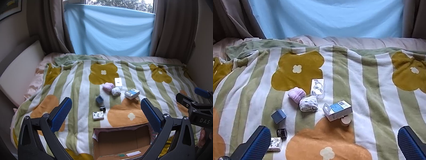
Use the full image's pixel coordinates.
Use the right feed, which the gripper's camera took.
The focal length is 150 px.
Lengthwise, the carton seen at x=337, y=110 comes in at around 3.7 inches.
